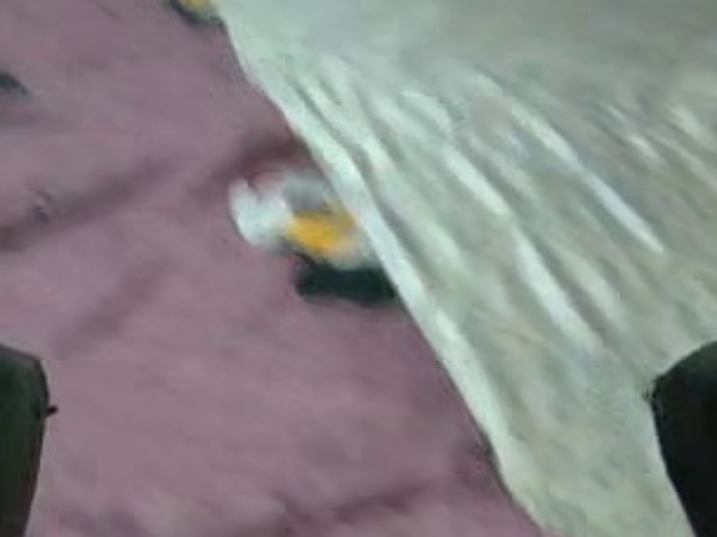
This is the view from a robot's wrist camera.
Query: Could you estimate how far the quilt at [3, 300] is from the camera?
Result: 43.6 centimeters
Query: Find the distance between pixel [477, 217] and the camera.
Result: 56.2 centimeters
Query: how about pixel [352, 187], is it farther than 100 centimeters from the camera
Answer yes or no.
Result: no
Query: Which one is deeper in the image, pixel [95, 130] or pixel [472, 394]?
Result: pixel [95, 130]
